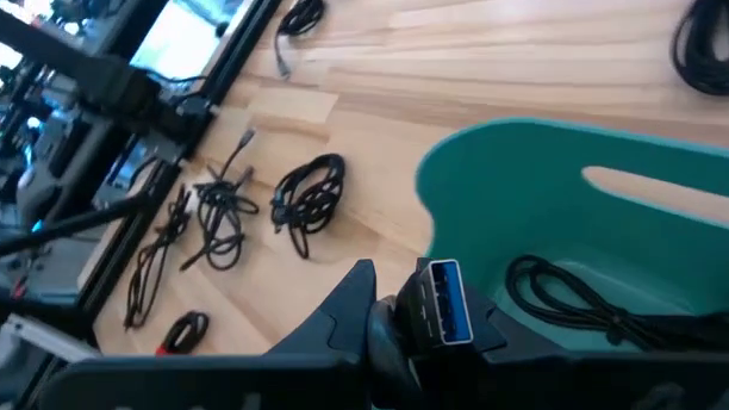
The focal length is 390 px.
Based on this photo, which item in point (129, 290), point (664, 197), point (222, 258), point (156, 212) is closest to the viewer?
point (664, 197)

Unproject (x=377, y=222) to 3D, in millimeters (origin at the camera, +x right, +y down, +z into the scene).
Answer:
(11, 16, 347)

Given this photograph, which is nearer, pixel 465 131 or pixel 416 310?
pixel 416 310

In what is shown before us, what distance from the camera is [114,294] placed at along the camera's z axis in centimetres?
62.4

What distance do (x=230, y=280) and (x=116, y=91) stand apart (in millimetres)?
355

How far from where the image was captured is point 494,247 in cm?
23.5

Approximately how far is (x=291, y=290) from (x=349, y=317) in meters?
0.323

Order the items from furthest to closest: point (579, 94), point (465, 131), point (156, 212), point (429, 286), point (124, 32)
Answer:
1. point (124, 32)
2. point (156, 212)
3. point (579, 94)
4. point (465, 131)
5. point (429, 286)

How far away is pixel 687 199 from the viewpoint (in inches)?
8.51

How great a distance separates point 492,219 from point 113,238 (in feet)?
2.282

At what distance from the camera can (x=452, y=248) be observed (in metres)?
0.218

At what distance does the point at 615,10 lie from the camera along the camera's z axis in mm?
292

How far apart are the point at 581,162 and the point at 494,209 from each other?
5.6cm

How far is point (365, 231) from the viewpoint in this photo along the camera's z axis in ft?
1.153

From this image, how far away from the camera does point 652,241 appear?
0.612 ft

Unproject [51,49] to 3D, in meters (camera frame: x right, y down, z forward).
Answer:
(-0.437, -0.218, 0.527)

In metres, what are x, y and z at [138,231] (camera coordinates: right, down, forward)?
(-0.386, 0.046, 0.647)

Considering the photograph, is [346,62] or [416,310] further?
[346,62]

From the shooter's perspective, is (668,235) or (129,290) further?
(129,290)

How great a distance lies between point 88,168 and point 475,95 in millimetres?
913

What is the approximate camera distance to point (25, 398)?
0.622m

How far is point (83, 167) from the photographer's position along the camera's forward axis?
870 millimetres

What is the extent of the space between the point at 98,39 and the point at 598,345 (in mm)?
1115
